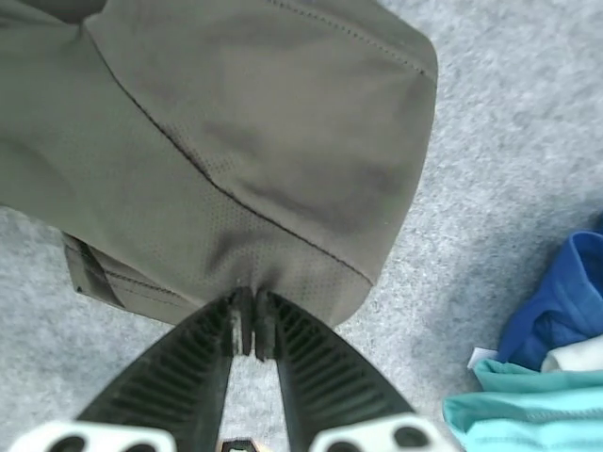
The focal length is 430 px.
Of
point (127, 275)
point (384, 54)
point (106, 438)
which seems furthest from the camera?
point (127, 275)

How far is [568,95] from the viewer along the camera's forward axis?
7.62 inches

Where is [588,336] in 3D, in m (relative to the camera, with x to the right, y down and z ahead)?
(0.140, 0.055, 0.204)

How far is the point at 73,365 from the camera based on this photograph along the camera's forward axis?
237mm

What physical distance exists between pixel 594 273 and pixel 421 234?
0.08 m

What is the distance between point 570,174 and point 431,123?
3.16 inches

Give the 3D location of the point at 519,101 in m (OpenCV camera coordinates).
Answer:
(0.101, -0.054, 0.194)

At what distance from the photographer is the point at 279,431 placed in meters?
0.25

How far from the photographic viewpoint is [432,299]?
8.97 inches

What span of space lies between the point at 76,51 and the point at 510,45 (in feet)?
0.59

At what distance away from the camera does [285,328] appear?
0.362ft

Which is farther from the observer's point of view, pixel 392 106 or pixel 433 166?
pixel 433 166

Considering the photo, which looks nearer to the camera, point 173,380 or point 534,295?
point 173,380

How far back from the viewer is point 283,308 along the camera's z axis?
0.393ft

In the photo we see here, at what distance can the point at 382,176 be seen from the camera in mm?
180

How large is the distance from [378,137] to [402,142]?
0.01 metres

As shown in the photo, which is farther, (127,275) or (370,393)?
(127,275)

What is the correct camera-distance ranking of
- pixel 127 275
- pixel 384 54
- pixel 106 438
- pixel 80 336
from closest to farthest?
pixel 106 438
pixel 384 54
pixel 127 275
pixel 80 336

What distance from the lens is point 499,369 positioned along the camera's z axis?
21.1 centimetres

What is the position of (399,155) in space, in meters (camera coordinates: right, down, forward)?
(0.044, -0.027, 0.180)

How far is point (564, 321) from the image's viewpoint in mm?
208

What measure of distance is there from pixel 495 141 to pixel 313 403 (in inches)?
6.37
